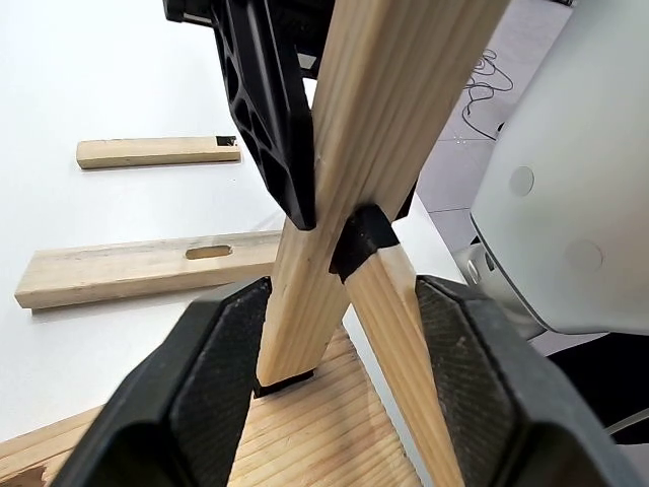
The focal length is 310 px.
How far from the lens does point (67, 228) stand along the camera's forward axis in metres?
0.230

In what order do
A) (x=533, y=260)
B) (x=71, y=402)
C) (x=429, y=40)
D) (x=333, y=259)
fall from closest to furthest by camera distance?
(x=429, y=40) → (x=333, y=259) → (x=71, y=402) → (x=533, y=260)

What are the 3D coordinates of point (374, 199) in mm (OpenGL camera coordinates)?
(15, 23, -110)

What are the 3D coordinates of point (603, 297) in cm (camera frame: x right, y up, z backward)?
(17.1, -2.2, -19.5)

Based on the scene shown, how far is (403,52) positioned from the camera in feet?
0.256

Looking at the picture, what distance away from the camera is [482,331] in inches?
2.45

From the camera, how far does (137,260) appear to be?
20.3cm

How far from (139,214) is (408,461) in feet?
0.871

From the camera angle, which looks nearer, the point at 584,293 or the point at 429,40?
the point at 429,40

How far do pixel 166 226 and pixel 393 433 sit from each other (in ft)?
0.745

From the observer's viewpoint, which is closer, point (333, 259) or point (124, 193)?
point (333, 259)

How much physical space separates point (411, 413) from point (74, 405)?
18.7cm

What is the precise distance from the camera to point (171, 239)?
0.728 ft

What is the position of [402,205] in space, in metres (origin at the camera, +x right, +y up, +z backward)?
(0.026, 0.022, -0.119)

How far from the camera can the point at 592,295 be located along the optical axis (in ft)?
0.654

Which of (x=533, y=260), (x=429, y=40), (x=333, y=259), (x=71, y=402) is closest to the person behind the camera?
(x=429, y=40)

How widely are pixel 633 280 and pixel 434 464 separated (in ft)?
0.580

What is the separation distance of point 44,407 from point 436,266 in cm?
29.9

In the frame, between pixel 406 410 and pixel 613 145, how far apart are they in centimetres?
19.5

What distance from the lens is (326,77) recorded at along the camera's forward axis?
90mm

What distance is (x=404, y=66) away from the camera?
0.264ft

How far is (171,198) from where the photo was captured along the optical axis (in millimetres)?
266
